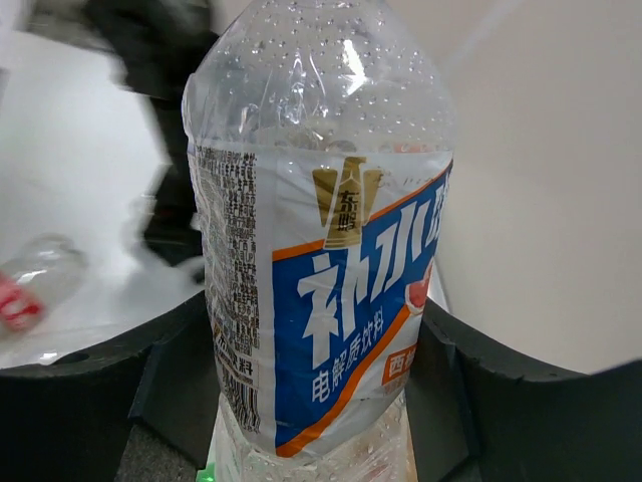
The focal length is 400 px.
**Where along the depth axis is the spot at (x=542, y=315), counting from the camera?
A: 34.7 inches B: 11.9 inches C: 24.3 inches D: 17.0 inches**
C

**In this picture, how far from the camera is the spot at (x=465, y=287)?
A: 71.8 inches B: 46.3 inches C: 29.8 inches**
C

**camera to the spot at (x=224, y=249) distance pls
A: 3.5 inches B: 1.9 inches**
A

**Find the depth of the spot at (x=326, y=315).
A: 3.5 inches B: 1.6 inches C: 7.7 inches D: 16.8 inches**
A

